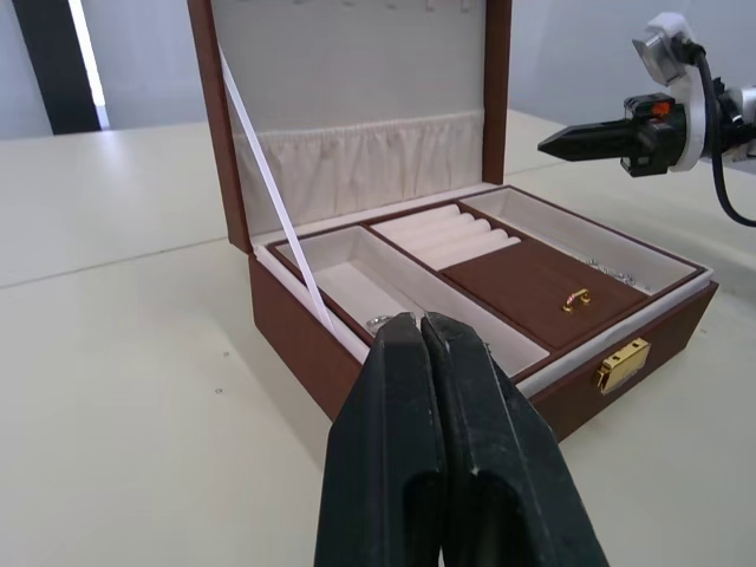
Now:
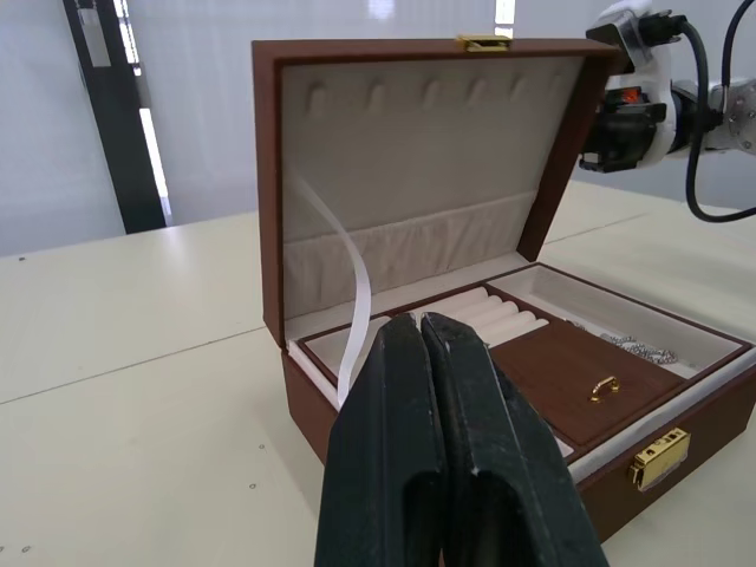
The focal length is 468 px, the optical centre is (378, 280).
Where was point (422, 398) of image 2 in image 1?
on the gripper
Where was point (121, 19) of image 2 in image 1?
out of view
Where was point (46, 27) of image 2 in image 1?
out of view
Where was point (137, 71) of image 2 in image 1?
out of view
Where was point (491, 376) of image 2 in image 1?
on the gripper
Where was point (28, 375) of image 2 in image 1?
out of view
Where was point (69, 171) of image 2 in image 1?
out of view
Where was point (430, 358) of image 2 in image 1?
on the gripper
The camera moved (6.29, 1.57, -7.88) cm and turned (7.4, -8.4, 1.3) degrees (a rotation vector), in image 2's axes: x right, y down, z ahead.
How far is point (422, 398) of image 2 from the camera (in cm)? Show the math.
Match in image 1: it moves with the camera, so can't triangulate
Depth: about 6.7 cm
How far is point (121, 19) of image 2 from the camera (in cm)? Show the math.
Match in image 1: out of view, so can't triangulate
Depth: about 74.7 cm
